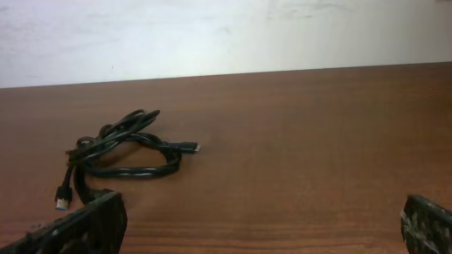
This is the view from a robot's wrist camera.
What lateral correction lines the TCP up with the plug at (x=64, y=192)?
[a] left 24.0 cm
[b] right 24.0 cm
a
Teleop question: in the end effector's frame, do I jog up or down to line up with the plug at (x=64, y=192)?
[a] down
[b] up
a
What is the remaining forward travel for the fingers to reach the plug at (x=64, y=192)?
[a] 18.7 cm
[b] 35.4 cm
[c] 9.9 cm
a
